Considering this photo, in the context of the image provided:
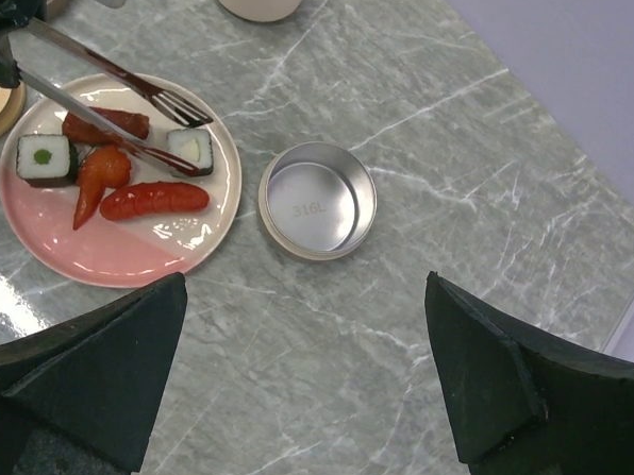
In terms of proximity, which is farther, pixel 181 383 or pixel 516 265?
pixel 516 265

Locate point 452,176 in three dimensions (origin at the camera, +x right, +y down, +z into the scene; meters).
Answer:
(0.164, -0.074, 0.505)

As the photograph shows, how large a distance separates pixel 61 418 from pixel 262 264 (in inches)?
13.49

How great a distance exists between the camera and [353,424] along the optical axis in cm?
41.8

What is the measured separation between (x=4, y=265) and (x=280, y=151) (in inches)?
10.81

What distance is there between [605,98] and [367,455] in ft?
1.656

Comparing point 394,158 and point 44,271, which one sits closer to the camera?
point 44,271

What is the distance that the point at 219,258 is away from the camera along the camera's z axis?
1.350ft

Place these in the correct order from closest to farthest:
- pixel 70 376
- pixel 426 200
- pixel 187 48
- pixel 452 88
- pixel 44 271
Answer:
pixel 70 376 → pixel 44 271 → pixel 187 48 → pixel 426 200 → pixel 452 88

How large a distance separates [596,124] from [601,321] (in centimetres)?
25.5

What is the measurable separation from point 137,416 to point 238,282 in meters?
0.301

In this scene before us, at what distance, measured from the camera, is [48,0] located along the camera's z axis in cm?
39.9

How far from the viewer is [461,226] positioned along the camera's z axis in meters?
0.495

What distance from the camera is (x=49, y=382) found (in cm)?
7.6

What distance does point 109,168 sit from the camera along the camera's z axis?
37.3 cm

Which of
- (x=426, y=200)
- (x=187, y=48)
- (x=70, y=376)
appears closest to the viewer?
(x=70, y=376)

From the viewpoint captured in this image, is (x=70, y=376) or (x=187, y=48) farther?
(x=187, y=48)

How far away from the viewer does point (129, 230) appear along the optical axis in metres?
0.385

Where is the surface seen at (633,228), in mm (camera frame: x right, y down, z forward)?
(438, -12, 572)

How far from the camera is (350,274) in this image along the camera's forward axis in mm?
446

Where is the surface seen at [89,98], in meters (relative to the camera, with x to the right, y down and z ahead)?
(-0.218, -0.134, 0.396)

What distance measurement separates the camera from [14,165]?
1.203 feet

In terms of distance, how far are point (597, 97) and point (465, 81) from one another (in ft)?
0.532
